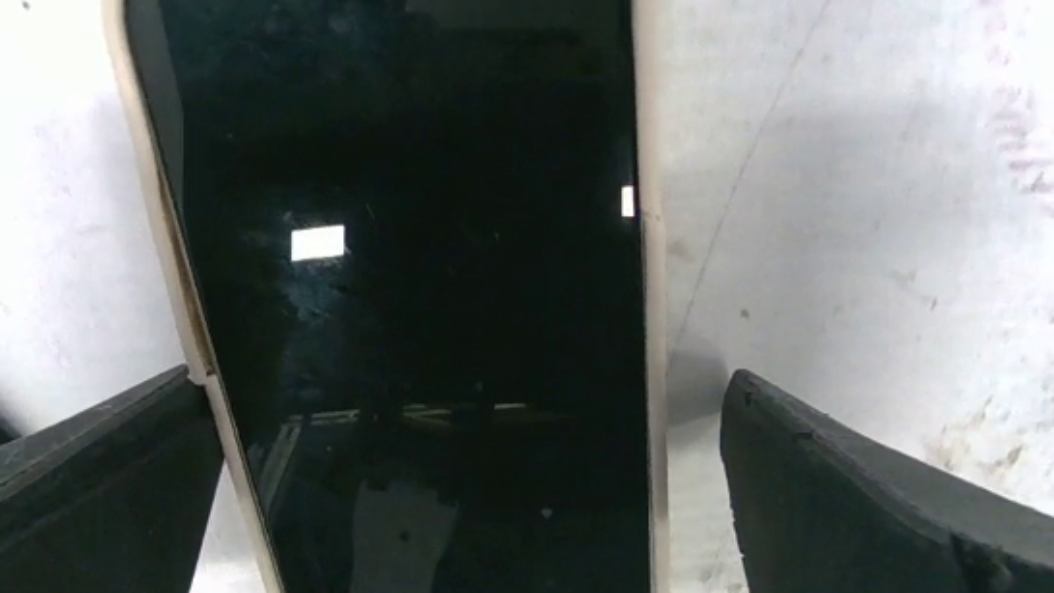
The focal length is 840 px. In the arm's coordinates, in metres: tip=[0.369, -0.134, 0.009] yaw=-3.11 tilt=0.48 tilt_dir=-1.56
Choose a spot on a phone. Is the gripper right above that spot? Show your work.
Phone: at (414, 298)
Going straight down, the gripper lands at: (465, 383)
Offset right in the image: about -0.007 m
Offset up in the image: about 0.020 m
Image right, in the arm's axes = (cos(yaw), sin(yaw)) = (cos(-3.11), sin(-3.11)) = (-1.000, -0.032)
Image up, in the arm's axes = (-sin(yaw), cos(yaw)) = (0.032, -1.000)
Move = offset right * image right + offset up * image up = -0.007 * (-1.000, -0.032) + 0.020 * (0.032, -1.000) = (0.008, -0.020) m
Goal = tip + move = (0.369, -0.134) + (0.008, -0.020) = (0.377, -0.154) m
Length of the move = sqrt(0.008^2 + (-0.020)^2) = 0.022 m
Lined up (within 0.02 m)? 0.022 >= 0.02, so no
